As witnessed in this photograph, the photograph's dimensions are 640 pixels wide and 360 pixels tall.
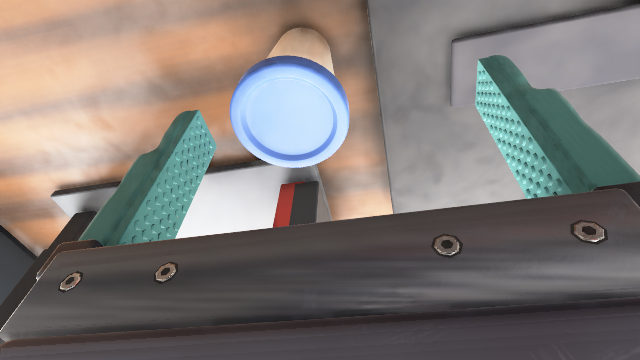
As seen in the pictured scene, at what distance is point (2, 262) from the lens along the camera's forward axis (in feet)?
1.071

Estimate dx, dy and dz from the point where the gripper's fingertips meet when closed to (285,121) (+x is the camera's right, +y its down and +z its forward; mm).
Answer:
(-21, 4, 11)

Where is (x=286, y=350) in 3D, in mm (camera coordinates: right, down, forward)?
(-5, 24, 51)

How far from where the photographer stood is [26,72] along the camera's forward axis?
23.2 cm

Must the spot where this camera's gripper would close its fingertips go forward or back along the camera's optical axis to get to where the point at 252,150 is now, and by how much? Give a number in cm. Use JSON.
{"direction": "forward", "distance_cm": 2.0}

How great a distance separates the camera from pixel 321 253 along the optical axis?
63mm

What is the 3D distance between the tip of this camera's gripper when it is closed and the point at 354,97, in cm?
8.7

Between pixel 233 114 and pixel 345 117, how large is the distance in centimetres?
4.8

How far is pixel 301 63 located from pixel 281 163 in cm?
5.0

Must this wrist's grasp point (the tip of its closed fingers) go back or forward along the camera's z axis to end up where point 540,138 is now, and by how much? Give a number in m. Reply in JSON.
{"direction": "back", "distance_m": 0.056}

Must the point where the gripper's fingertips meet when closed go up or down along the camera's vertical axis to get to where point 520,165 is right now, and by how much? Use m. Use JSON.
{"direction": "down", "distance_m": 0.026}

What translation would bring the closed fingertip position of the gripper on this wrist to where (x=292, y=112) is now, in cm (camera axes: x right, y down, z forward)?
(-1.8, 0.1, 0.8)

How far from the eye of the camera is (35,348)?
0.060 m

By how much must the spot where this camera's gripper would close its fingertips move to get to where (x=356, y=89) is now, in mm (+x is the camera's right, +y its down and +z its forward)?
(17, -27, 79)

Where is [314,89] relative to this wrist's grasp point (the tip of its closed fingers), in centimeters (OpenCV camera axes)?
(-0.8, -0.7, 0.0)

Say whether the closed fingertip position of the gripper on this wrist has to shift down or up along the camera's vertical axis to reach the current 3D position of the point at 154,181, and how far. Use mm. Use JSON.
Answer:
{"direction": "down", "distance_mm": 30}

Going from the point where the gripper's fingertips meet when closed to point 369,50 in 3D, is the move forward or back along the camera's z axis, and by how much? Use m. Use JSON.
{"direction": "forward", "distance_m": 0.063}

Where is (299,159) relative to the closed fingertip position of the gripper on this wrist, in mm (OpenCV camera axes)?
(-15, 20, 22)

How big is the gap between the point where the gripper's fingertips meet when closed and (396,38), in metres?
0.068

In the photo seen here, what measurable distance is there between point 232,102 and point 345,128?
0.050m
